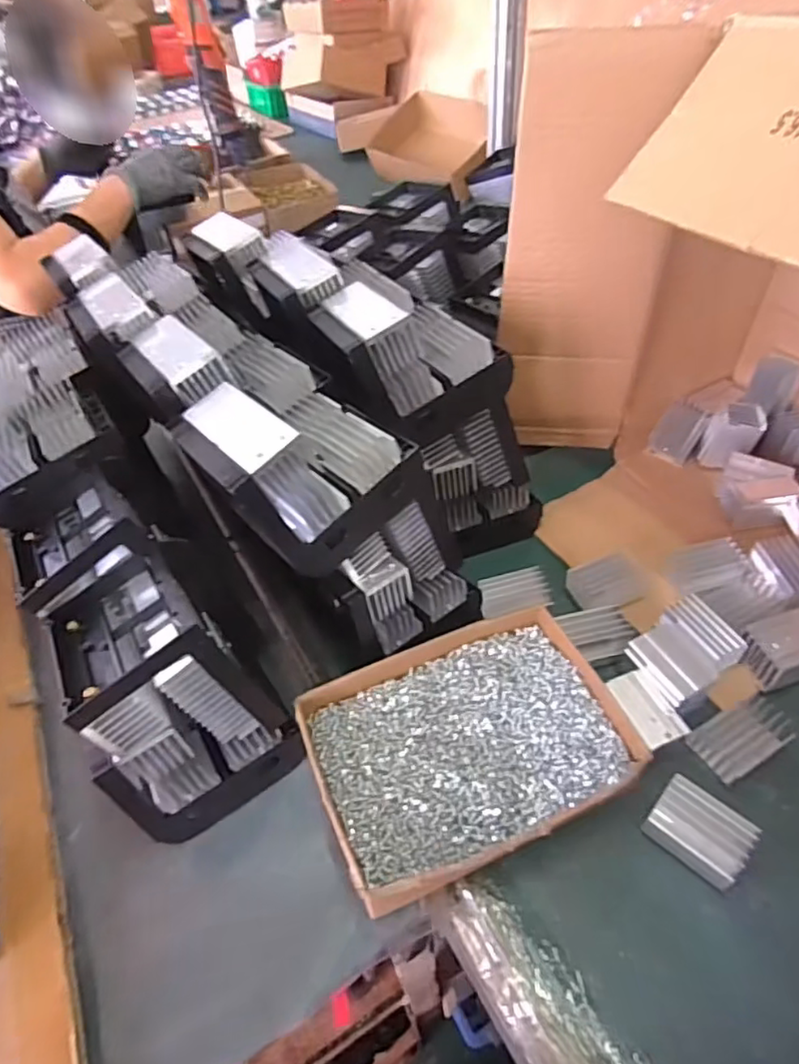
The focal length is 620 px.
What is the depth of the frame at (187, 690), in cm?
42.3
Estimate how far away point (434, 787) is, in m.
0.414
